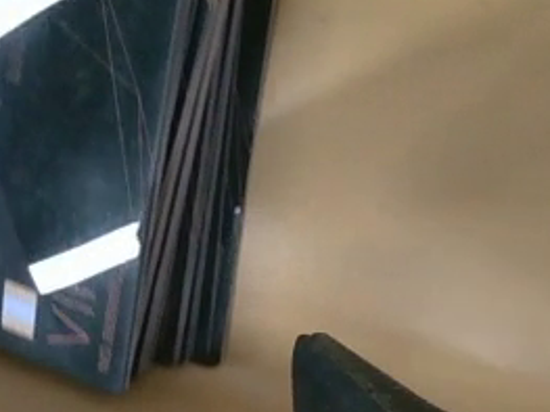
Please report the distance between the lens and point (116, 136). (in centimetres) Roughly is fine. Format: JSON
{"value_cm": 17}

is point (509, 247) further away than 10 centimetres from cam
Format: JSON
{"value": true}

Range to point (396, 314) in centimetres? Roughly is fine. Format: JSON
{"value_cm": 18}

